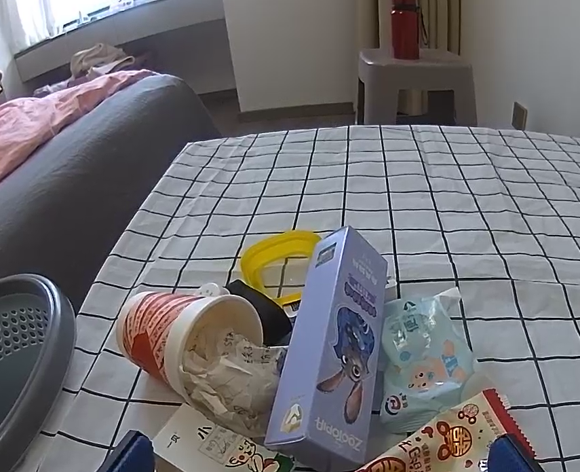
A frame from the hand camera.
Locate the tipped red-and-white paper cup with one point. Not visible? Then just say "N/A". [179, 333]
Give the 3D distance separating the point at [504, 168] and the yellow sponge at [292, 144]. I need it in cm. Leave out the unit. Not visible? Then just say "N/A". N/A
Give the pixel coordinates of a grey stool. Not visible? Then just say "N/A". [416, 82]
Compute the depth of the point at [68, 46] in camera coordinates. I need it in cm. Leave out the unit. 209.7
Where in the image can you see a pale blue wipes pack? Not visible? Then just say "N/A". [423, 360]
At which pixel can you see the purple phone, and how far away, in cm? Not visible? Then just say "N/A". N/A
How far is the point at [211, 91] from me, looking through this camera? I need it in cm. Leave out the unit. 245.2
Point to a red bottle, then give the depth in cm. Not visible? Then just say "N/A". [404, 24], 97.9 cm
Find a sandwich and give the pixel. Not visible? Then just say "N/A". N/A
